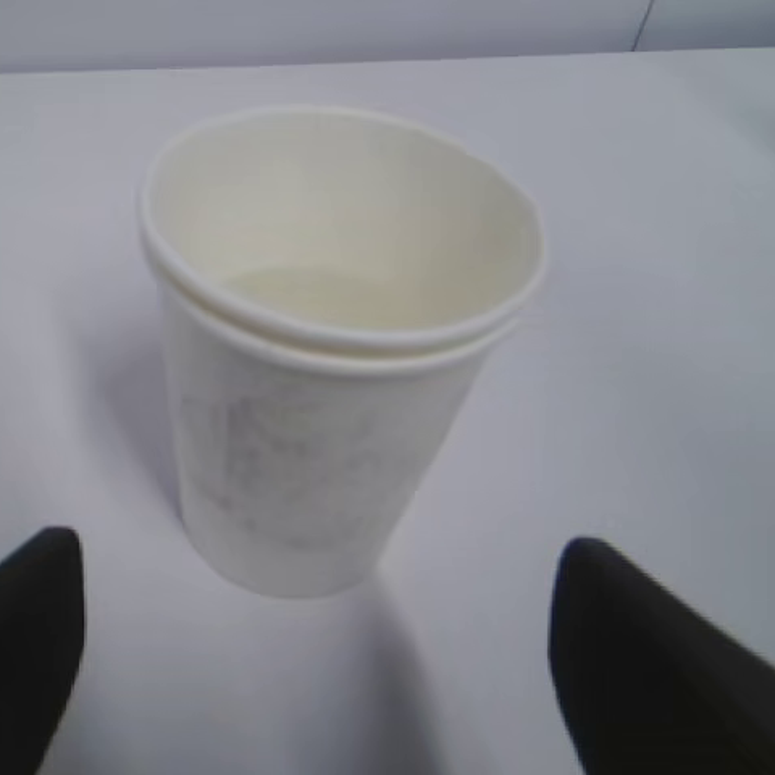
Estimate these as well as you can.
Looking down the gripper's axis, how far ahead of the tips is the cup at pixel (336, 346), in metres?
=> 0.007 metres from the fingertips.
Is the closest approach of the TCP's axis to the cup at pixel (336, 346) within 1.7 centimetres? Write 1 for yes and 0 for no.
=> 0
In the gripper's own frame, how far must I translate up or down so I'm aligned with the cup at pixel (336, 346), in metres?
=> The gripper should go 0.034 metres up.
